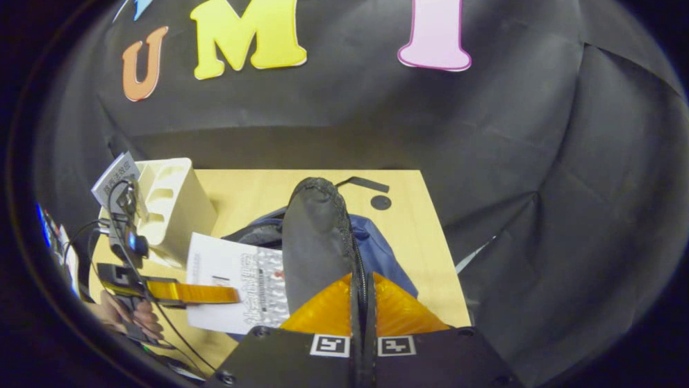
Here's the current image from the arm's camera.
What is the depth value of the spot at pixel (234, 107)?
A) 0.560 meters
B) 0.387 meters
A)

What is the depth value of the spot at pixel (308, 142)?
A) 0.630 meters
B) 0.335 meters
A)

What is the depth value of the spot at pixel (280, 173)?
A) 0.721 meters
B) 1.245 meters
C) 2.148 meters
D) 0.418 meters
A)

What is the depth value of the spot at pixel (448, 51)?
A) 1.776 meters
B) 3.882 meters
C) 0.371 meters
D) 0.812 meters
C)

